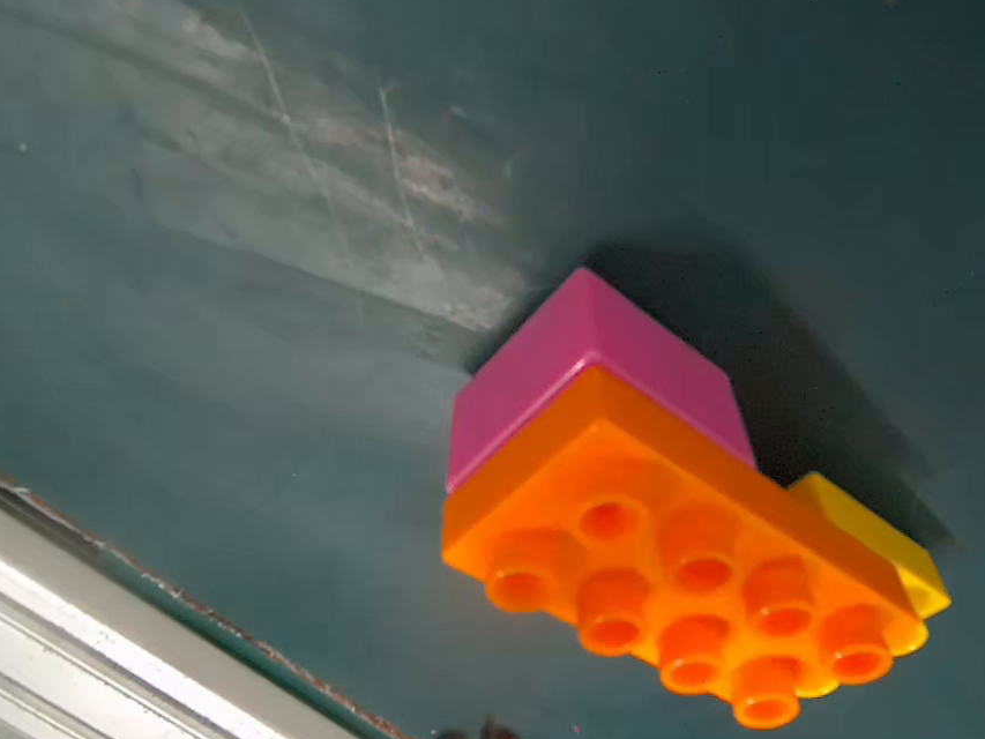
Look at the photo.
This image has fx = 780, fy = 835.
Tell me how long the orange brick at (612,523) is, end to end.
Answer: 6.0 centimetres
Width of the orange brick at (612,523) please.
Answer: 2.9 centimetres
